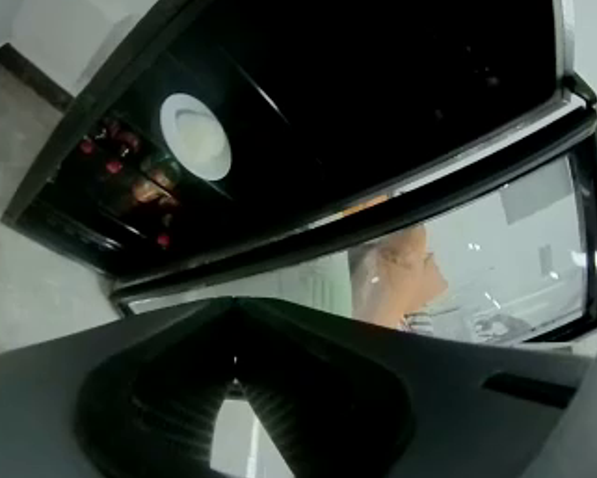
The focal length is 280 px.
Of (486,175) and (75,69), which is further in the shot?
(75,69)

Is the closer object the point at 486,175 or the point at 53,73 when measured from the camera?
the point at 486,175

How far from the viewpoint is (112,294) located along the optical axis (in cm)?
65.8

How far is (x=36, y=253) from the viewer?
0.498 meters

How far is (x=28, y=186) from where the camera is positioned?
1.088 feet

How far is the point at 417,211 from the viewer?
345 millimetres

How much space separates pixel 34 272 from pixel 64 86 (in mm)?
504

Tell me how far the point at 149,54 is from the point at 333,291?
1.637 ft

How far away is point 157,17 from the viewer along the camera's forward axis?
0.519 feet

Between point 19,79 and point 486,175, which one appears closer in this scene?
point 486,175

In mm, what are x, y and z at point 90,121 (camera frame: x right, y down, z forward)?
(-232, -122, 239)

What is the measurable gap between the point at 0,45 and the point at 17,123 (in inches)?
8.62

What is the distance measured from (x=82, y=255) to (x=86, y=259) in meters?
0.014

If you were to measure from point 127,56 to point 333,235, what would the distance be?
1.082 feet

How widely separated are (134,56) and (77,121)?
124 mm

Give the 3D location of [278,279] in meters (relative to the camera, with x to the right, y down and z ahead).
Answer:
(-0.042, 0.087, 0.606)

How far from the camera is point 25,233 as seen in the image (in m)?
0.466

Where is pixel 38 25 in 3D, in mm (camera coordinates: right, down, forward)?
(-611, -477, 351)

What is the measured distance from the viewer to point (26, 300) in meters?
0.470

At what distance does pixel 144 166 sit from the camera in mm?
493

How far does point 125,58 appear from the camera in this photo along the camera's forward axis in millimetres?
184
